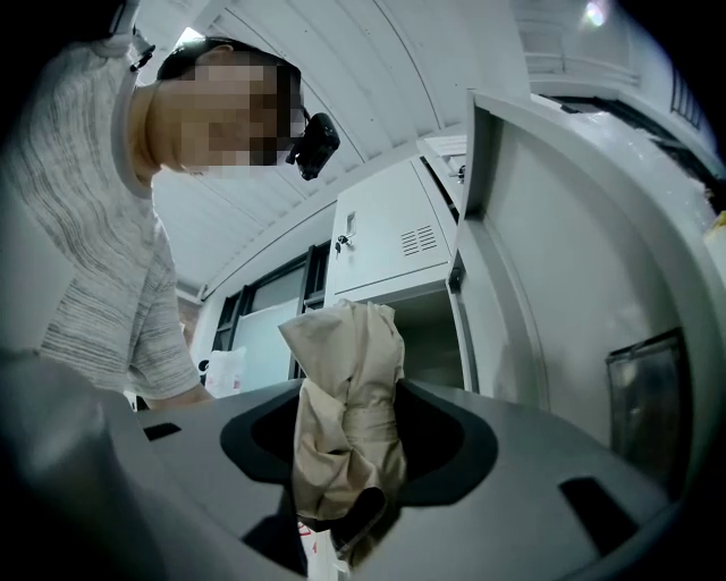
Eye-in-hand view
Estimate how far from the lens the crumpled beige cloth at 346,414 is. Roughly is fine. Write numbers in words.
nine centimetres
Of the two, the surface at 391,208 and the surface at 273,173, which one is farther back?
the surface at 273,173
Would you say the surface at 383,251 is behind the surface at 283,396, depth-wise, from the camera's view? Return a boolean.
true
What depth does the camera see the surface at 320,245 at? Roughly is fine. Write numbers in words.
two hundred seven centimetres
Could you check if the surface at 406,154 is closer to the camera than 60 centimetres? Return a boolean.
false
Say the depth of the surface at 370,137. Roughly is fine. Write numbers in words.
one hundred fifteen centimetres
